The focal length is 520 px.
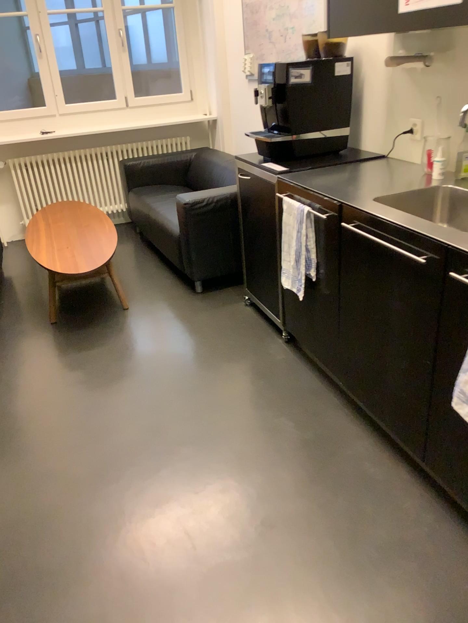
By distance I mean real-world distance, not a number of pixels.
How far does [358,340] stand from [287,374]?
1.85ft

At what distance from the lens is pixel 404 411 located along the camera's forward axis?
1815 millimetres

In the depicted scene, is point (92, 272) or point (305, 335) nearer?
point (305, 335)

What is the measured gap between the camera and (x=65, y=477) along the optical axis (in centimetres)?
198

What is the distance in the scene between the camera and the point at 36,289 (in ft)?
12.2

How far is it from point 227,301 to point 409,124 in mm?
1515

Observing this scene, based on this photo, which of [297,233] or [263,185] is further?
[263,185]

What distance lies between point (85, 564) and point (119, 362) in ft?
3.95

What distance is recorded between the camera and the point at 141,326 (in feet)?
10.1

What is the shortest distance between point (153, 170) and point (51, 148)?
0.90 m

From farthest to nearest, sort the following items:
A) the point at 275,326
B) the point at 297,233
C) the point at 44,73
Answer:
1. the point at 44,73
2. the point at 275,326
3. the point at 297,233

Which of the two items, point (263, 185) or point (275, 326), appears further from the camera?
point (275, 326)

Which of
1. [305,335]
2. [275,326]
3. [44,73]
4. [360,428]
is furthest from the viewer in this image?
[44,73]

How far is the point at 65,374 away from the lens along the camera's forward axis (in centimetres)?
264

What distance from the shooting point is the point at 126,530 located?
1.73 metres

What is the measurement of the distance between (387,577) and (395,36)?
2.09 m

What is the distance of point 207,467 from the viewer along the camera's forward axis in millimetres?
1971

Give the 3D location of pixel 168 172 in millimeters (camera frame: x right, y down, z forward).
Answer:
(-573, -1168, 4590)

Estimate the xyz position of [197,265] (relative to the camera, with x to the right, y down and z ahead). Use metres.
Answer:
(-0.23, -0.25, 3.33)

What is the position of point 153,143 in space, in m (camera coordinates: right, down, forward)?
(-0.75, -1.52, 4.90)

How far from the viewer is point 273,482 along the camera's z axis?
1.88 meters

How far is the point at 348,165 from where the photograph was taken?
2557 millimetres

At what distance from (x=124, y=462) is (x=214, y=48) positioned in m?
3.83
